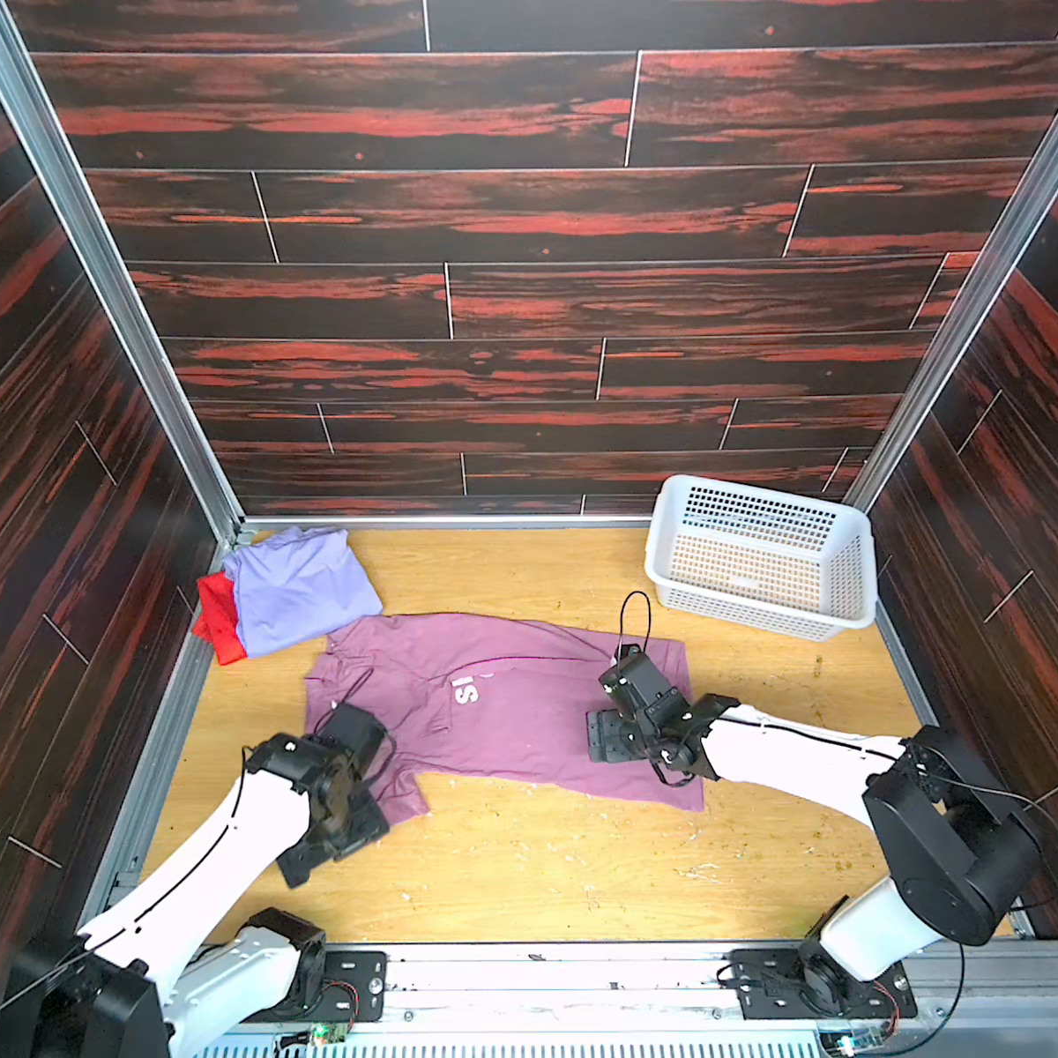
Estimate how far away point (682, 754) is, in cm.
65.3
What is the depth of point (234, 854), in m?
0.496
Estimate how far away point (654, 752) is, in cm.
67.6
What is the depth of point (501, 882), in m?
0.834
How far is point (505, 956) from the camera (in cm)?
79.0
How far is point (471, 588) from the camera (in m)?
1.150
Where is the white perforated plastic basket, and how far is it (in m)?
(777, 562), 1.159 m
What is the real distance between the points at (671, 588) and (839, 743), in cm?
51.6
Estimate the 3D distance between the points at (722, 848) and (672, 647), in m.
0.308
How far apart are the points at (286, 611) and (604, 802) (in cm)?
57.3
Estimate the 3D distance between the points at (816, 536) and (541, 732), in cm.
61.0
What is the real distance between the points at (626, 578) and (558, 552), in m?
0.132
